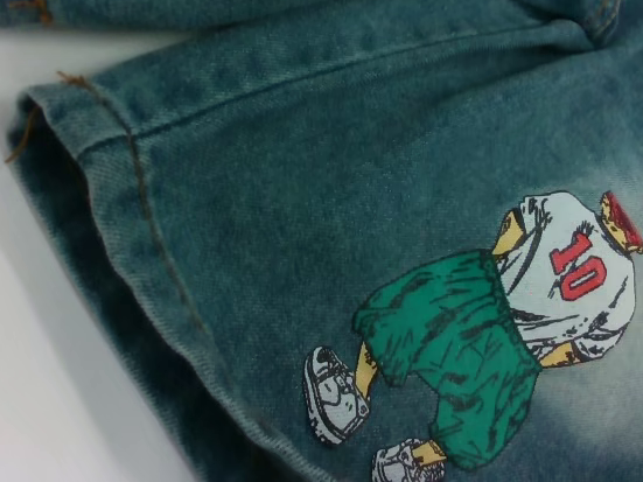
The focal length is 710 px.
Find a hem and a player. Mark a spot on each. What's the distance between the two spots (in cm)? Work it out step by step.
Hem: pixel (120, 167), depth ≈ 18.1 cm
Player: pixel (504, 330), depth ≈ 23.5 cm
Difference across the image ≈ 12.6 cm
Depth difference = 23.5 − 18.1 = 5.4 cm
Total distance = √(difference across the image² + depth difference²) = √(12.6² + 5.4²) = 13.7 cm
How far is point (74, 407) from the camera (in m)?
0.17
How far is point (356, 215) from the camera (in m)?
0.22
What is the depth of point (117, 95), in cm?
18.6
